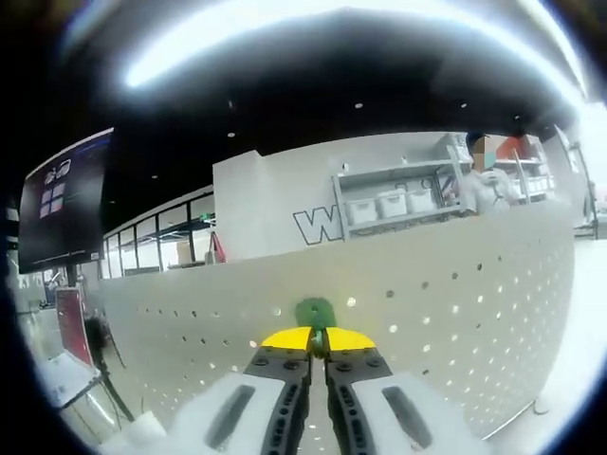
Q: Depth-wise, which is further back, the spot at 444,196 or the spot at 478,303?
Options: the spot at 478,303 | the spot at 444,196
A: the spot at 444,196
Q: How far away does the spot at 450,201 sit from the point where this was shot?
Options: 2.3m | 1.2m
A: 2.3m
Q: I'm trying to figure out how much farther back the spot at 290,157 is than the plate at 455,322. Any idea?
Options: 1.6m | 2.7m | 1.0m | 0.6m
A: 2.7m
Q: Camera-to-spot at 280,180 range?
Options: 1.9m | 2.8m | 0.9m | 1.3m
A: 2.8m
